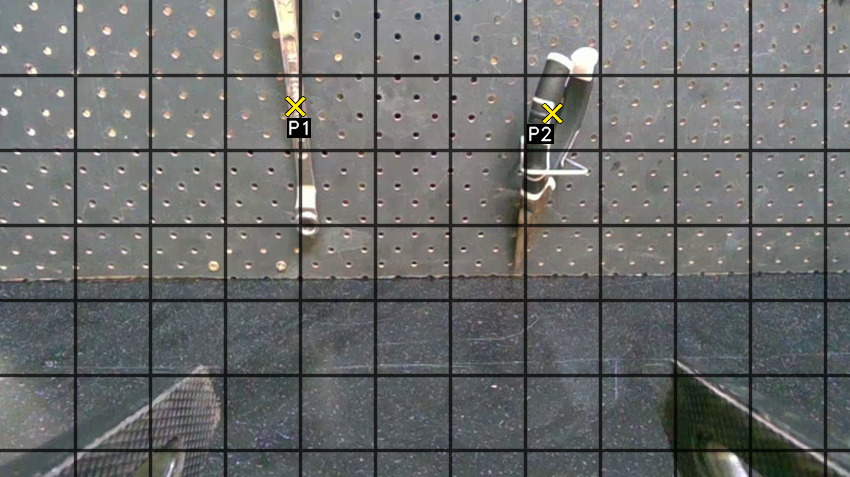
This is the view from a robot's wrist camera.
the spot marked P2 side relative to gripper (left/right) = right
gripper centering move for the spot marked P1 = 101 mm to the left, then 6 mm up
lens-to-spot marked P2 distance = 283 mm
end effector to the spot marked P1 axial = 229 mm
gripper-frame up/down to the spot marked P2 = 7 mm up
